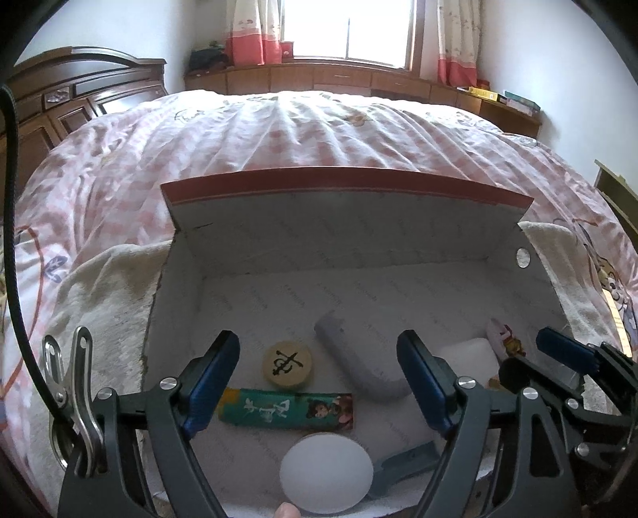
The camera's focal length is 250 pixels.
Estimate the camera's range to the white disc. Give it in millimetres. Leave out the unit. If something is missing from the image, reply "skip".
76
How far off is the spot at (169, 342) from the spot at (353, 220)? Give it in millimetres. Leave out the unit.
139
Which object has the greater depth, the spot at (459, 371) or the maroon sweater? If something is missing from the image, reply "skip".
skip
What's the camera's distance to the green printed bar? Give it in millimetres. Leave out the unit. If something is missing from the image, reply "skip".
120
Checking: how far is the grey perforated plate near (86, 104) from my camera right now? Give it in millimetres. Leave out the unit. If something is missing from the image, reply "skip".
skip
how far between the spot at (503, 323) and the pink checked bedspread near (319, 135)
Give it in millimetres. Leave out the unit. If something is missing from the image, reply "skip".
331
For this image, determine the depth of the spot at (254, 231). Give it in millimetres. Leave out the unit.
156
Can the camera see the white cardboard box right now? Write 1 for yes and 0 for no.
1
